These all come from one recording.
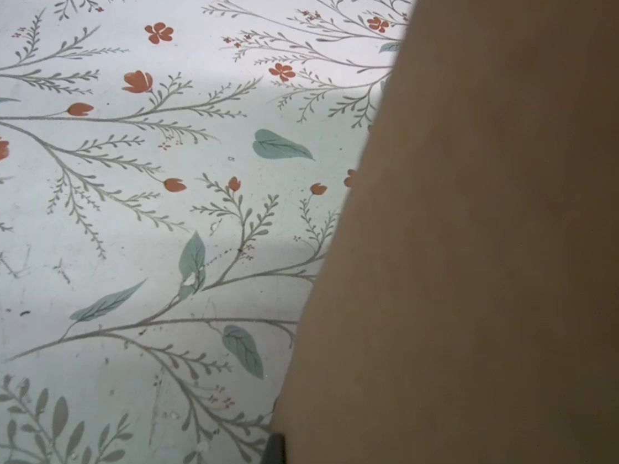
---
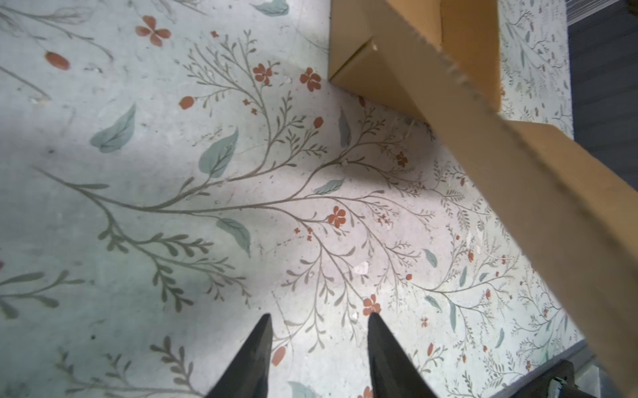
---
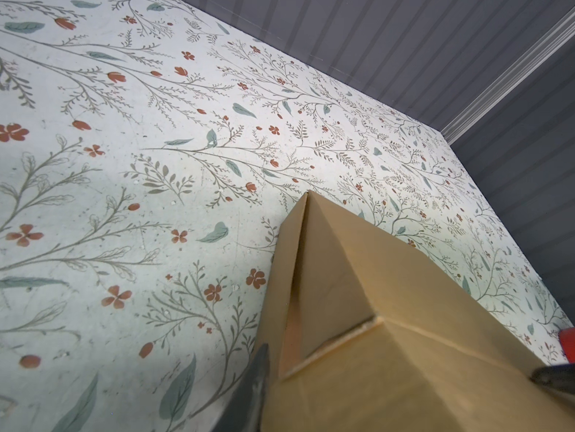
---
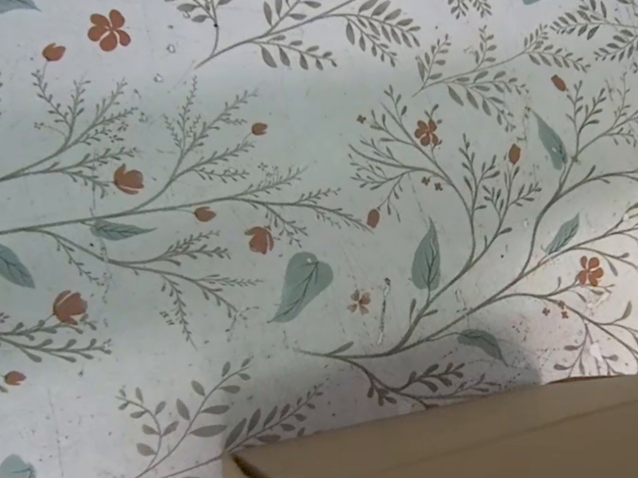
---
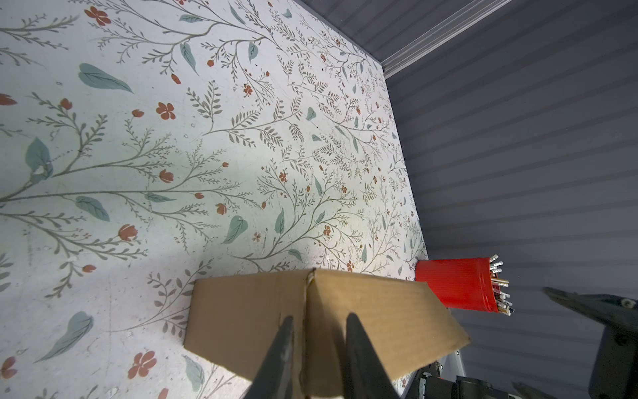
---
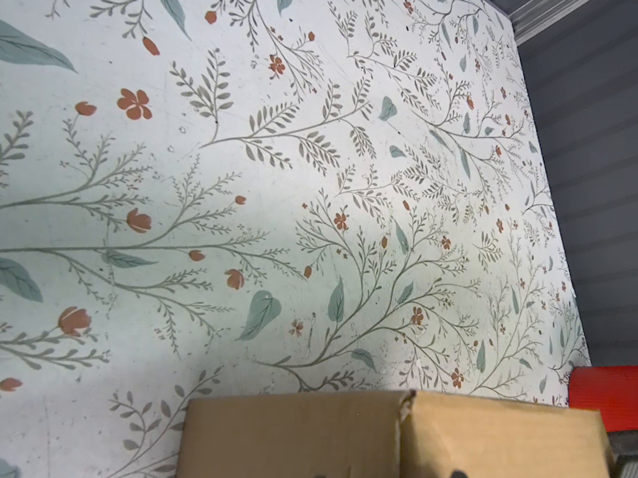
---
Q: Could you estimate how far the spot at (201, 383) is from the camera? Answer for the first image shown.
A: 13.6 cm.
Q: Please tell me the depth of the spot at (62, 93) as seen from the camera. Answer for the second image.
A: 9.8 cm.
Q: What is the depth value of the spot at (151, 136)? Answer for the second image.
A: 11.3 cm.
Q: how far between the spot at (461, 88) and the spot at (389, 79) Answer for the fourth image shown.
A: 3.8 cm.
